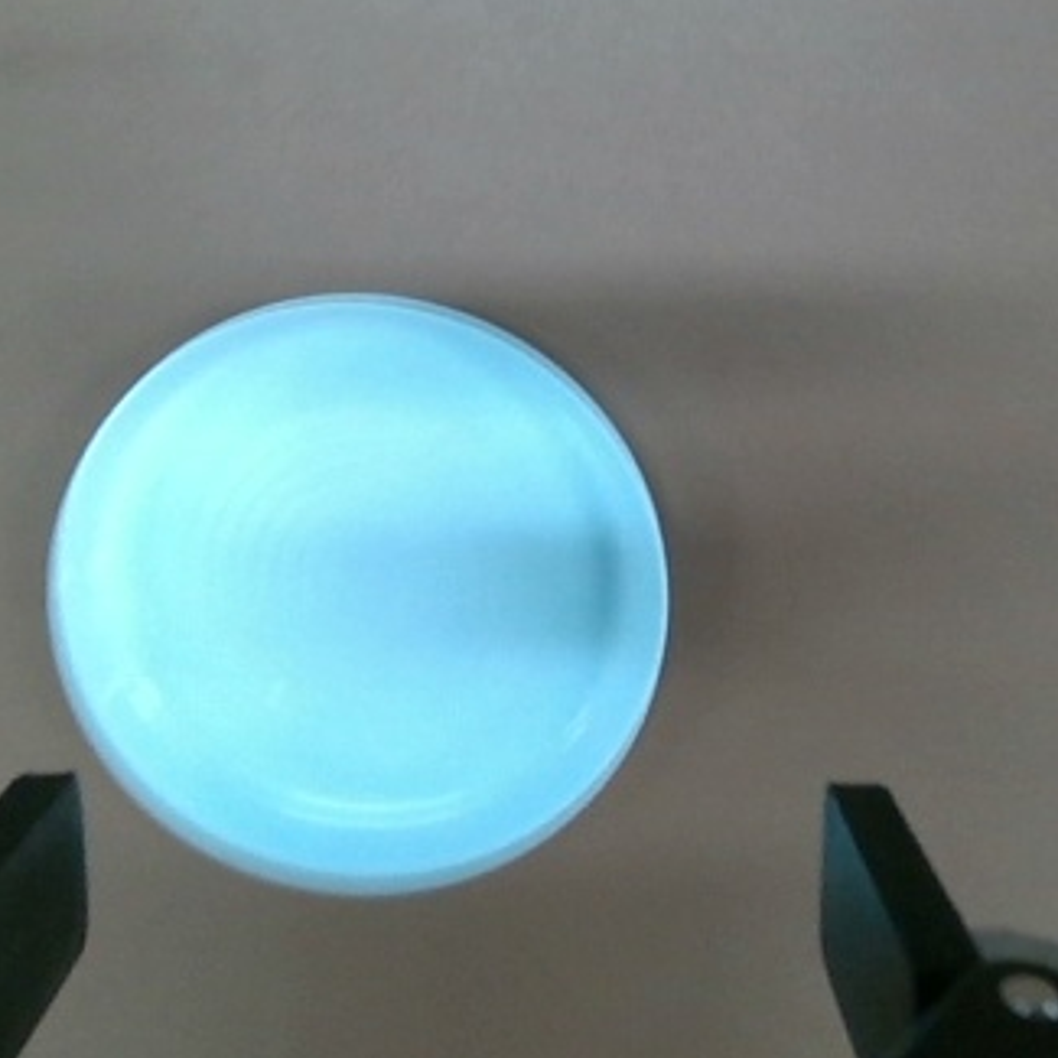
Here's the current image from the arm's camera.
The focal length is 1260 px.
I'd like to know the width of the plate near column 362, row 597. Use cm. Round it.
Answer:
19 centimeters
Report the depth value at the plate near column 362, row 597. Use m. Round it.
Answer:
0.39 meters
